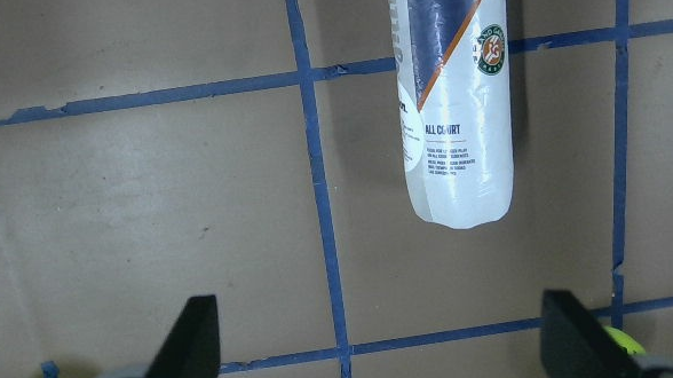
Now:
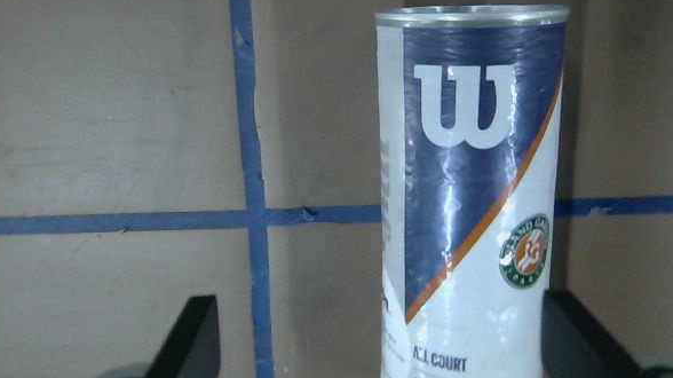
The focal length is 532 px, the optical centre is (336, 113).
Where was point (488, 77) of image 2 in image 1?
out of view
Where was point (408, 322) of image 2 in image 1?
[419, 110]
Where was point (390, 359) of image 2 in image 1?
[410, 144]
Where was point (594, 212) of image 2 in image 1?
[540, 47]
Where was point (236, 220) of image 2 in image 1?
[291, 79]
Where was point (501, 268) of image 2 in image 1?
[475, 59]
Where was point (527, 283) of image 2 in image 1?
[492, 71]
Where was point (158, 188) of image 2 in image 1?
[234, 61]
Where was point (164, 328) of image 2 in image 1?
[246, 166]
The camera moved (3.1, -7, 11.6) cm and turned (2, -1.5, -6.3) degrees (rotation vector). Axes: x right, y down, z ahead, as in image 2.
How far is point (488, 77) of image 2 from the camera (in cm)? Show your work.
In image 1: out of view, so can't triangulate
Depth ≈ 18.6 cm
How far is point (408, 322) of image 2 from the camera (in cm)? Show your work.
In image 1: (419, 110)
Lens distortion: small
Corrected for the turn = (419, 110) rotated by (-2, 1.5, 6.3) degrees = (432, 139)
Shift in y = 139 - 322 = -183 px
Pixels from centre = 139 - 113 = 26 px
Depth = (focal length × move down - pixels from centre × move ahead) / shift = (532 × (-7) - 26 × 11.6) / (-183) = (-3724 - 301.6) / (-183) = -4025.6 / (-183) = 22.0 cm
